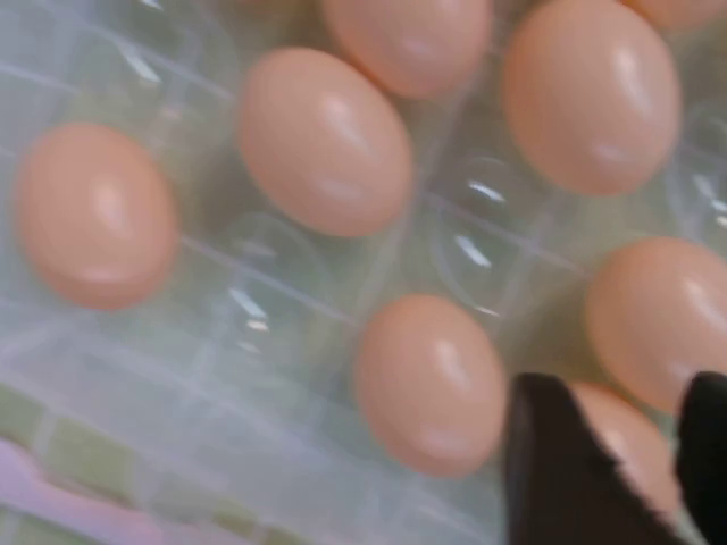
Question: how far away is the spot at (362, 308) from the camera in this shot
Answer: 0.227 meters

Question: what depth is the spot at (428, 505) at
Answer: 0.234 meters

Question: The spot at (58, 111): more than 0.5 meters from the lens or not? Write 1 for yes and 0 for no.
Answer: 0

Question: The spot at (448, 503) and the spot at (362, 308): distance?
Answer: 0.072 meters

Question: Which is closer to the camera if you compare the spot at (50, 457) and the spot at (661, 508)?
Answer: the spot at (661, 508)

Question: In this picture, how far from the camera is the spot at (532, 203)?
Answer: 0.218 meters

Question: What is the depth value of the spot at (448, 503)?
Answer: 0.233 meters

